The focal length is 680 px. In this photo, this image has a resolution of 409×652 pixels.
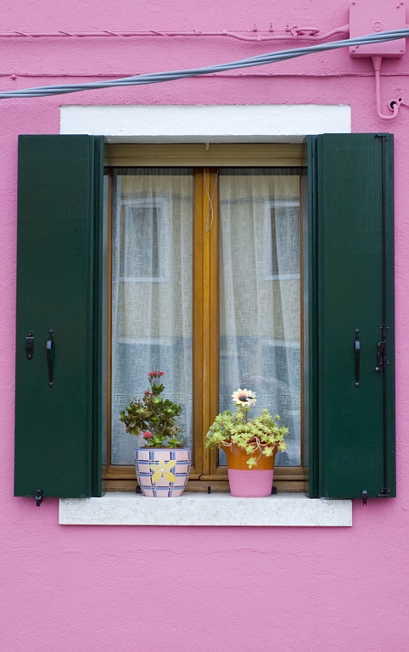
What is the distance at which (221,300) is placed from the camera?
12.8 ft

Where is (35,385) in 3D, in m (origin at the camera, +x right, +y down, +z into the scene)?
(-0.87, 0.30, 3.51)

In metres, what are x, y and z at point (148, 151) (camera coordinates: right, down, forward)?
(-0.32, -0.98, 3.83)

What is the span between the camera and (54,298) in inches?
139

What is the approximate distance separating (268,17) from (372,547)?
9.25 ft

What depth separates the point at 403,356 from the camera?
3.56 m

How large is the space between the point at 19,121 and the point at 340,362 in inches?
83.8

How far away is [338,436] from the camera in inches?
137

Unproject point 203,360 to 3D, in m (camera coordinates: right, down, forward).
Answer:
(-0.01, 0.19, 3.84)

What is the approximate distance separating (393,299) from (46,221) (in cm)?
184

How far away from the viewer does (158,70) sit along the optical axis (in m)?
3.64

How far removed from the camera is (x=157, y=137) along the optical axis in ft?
12.0

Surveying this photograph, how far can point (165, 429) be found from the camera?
367 cm

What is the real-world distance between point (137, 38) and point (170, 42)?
0.17m

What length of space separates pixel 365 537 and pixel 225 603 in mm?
783

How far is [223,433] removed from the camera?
3.59 m

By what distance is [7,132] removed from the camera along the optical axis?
12.1 feet

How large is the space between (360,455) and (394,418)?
254mm
